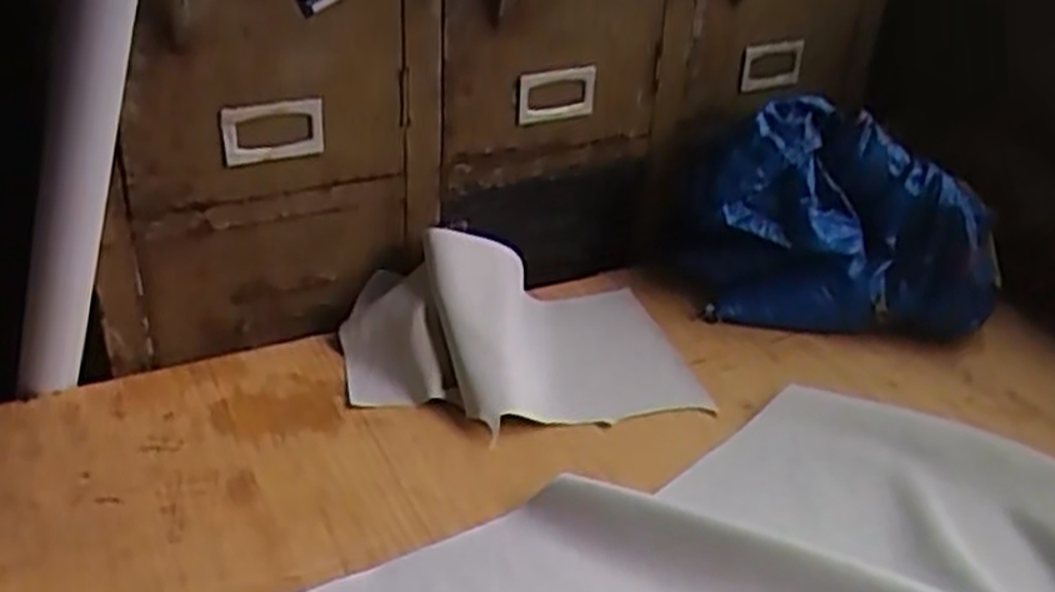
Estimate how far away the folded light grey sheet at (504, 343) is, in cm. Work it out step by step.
Edges: (340, 326), (716, 404)
Actual span ≈ 37.7 cm
Span in the image = sqrt((716 - 340)^2 + (404 - 326)^2) = 384 px
Focal length ≈ 950 px
Distance = focal length * actual span / span in the image = 950 * 37.7 / 384 = 93.3 cm
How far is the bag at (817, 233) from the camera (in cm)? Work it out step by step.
Edges: (680, 222), (992, 222)
Actual span ≈ 34.3 cm
Span in the image = 992 - 680 = 312 px
Distance = focal length * actual span / span in the image = 950 * 34.3 / 312 = 104.4 cm
